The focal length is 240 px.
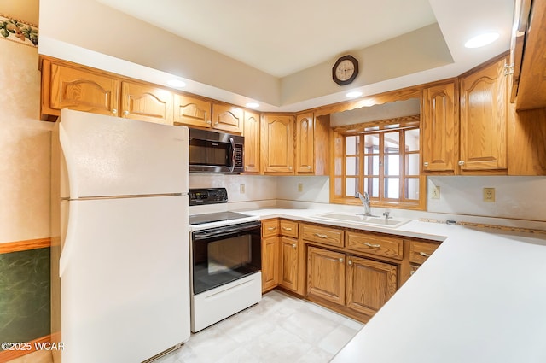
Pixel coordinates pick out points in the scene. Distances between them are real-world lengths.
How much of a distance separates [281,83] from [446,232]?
2221 millimetres

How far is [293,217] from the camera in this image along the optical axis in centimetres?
262

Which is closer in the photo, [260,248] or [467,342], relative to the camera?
[467,342]

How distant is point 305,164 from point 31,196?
252 cm

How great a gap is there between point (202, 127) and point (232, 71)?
0.63 m

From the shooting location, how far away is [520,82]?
45.1 inches

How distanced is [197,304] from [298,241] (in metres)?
1.15

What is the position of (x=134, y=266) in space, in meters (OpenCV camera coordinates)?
(-0.94, 0.58, 1.62)

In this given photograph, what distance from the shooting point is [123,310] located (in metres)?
1.57

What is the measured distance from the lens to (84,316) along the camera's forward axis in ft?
4.69

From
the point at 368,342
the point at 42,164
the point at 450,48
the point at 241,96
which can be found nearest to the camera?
the point at 368,342

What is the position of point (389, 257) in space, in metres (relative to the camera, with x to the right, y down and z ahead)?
(0.96, 0.63, 1.98)

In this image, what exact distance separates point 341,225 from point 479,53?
1.61 m

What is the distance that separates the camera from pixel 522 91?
4.12 ft

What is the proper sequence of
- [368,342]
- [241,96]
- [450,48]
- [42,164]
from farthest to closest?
[241,96], [42,164], [450,48], [368,342]

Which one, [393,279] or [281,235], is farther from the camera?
[281,235]

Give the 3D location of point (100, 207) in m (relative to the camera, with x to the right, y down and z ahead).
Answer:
(-1.07, 0.16, 1.49)

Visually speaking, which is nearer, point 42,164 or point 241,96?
point 42,164

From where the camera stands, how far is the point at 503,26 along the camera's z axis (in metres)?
1.34

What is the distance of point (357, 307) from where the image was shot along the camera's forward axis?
7.16 ft

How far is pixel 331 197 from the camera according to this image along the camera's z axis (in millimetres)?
3020

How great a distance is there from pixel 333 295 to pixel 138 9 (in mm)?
2879

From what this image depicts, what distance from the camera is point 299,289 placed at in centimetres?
259
